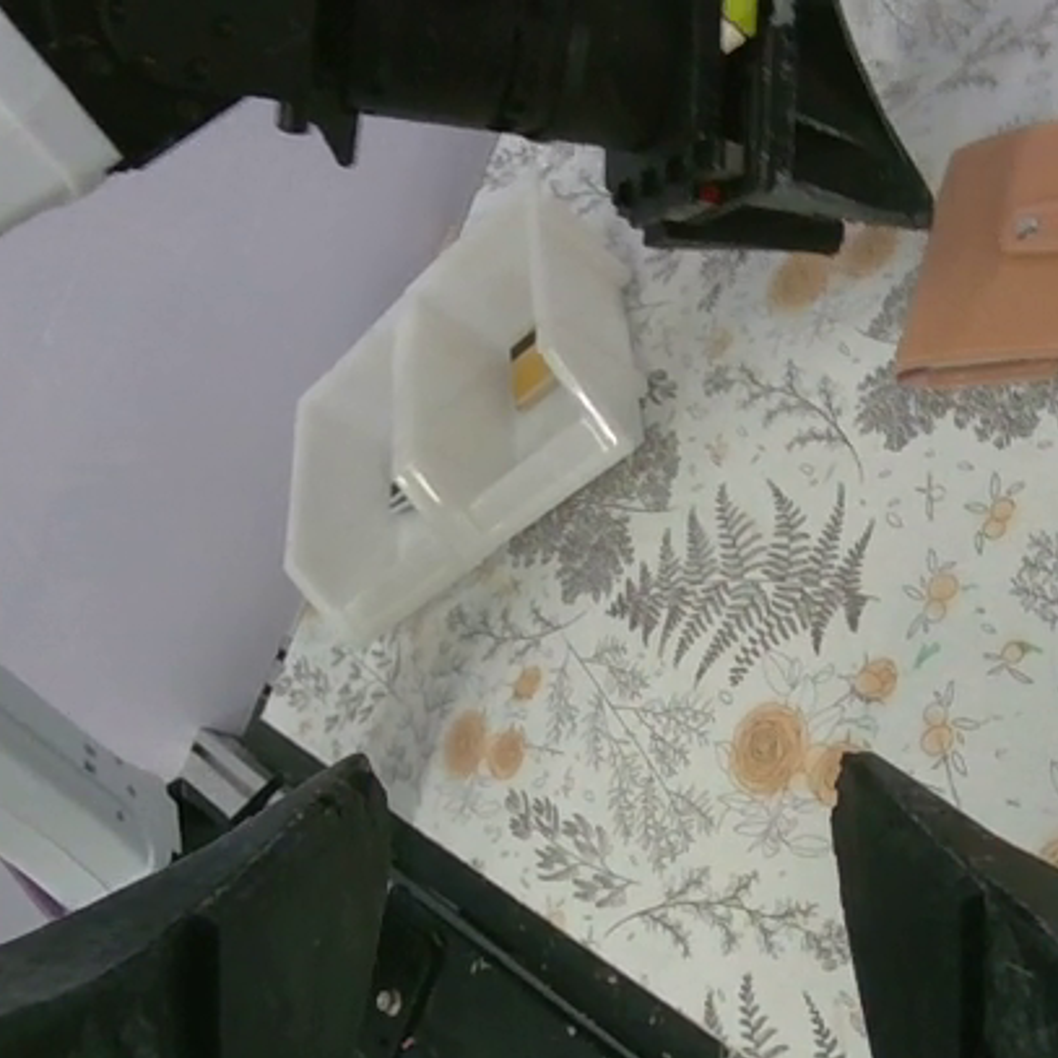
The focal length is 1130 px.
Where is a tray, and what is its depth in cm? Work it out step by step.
Position in the image: (464, 419)
Opposite edges: (310, 602), (618, 253)
Size in pixels = sqrt((618 - 310)^2 + (602 - 253)^2) = 465 px
True size ≈ 27.4 cm
Depth = focal length * true size / size in pixels = 1130 * 27.4 / 465 = 66.6 cm
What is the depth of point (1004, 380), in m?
0.442
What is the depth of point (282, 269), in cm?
85.8
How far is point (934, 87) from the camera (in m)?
0.525
